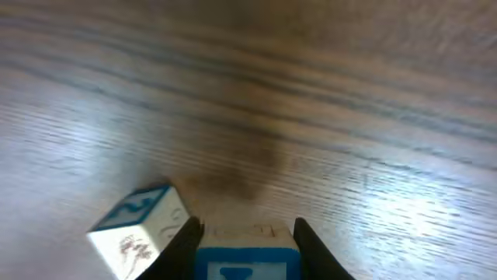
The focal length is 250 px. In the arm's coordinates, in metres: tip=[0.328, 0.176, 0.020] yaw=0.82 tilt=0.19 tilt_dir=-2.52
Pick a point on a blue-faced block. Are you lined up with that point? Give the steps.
Blue-faced block: at (247, 257)
Going straight down, the gripper lands at: (256, 192)
Gap right in the picture ≈ 0.005 m (as if seen from straight overhead; perspective puts the point's pixel left of the landing spot)
Gap up in the picture ≈ 0.011 m (as if seen from straight overhead; perspective puts the point's pixel below the landing spot)
Picture right, in the arm's axes = (cos(yaw), sin(yaw)) = (cos(0.82), sin(0.82)) = (0.682, 0.731)
Picture up, in the arm's axes = (-sin(yaw), cos(yaw)) = (-0.731, 0.682)
Move = gap right · picture right + gap up · picture up = 0.005 · (0.682, 0.731) + 0.011 · (-0.731, 0.682) = (-0.005, 0.011) m
New position = tip + move = (0.328, 0.176) + (-0.005, 0.011) = (0.323, 0.187) m
Distance to move = √((-0.005)² + 0.011²) = 0.012 m
Lined up (within 0.02 m)? 0.012 < 0.02, so yes
